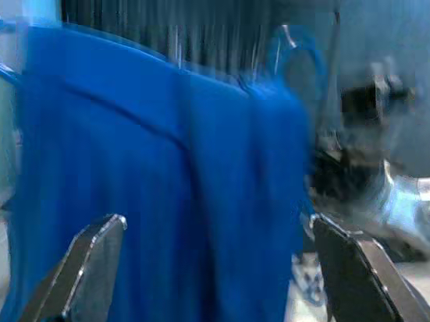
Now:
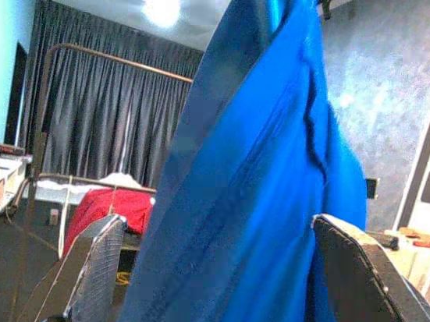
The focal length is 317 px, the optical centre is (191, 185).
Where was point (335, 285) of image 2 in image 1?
on the gripper
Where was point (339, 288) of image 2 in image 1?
on the gripper
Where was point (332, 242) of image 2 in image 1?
on the gripper
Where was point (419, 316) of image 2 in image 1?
on the gripper
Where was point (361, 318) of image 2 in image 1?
on the gripper
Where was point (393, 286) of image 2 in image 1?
on the gripper
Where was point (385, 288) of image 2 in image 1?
on the gripper
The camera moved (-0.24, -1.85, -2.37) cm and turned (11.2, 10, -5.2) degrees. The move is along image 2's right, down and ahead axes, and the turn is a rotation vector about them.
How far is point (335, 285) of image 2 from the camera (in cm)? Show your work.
Same point in image 1: it moves with the camera, so can't triangulate
Depth by eye ≈ 9.3 cm
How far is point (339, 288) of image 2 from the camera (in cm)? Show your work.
Same point in image 1: it moves with the camera, so can't triangulate
Depth by eye ≈ 9.0 cm
